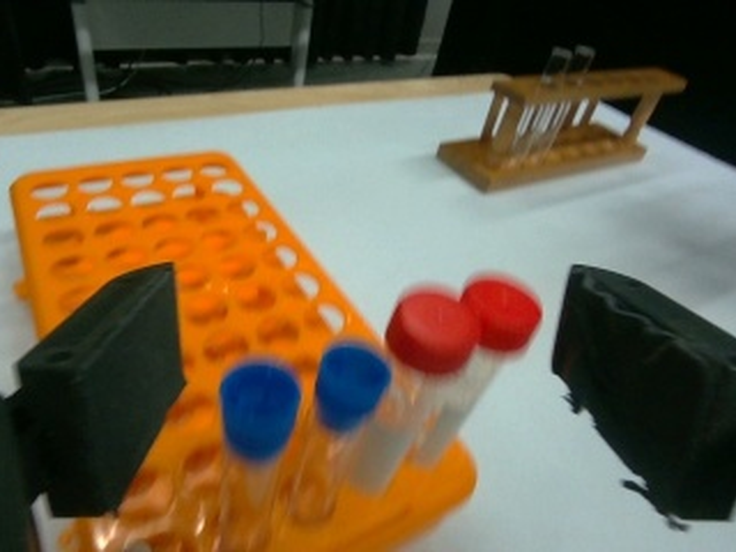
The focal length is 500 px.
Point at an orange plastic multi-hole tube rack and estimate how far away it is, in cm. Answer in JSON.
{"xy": [109, 217], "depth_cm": 25.1}
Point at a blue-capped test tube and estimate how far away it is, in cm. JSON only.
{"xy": [258, 385], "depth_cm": 10.2}
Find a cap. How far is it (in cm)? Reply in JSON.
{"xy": [431, 330], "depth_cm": 11.2}
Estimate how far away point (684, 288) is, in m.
0.363
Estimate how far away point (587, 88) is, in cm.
41.3
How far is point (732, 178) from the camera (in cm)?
53.5
